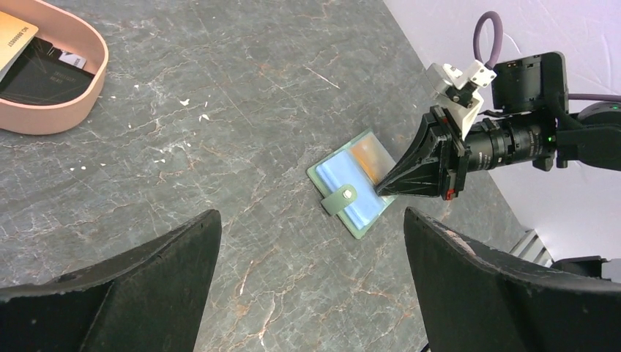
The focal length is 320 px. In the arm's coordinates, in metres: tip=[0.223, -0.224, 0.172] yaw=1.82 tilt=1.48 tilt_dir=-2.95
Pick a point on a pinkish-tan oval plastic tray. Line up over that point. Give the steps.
Pinkish-tan oval plastic tray: pixel (65, 31)
Where the gripper would land: (207, 291)
Offset right in the picture ~ -0.165 m
Offset up in the picture ~ 0.183 m
Picture right, in the arm's axes = (cos(yaw), sin(yaw)) = (cos(1.82), sin(1.82)) = (-0.247, 0.969)
Picture up, in the arm's axes = (-sin(yaw), cos(yaw)) = (-0.969, -0.247)
Move = offset right * picture right + offset up * picture up = -0.165 * (-0.247, 0.969) + 0.183 * (-0.969, -0.247) = (-0.137, -0.205) m
Goal = tip + move = (0.223, -0.224) + (-0.137, -0.205) = (0.086, -0.429) m
Length of the move = sqrt((-0.137)**2 + (-0.205)**2) = 0.247 m
Lined up before moving (within 0.02 m)? 0.247 >= 0.02, so no
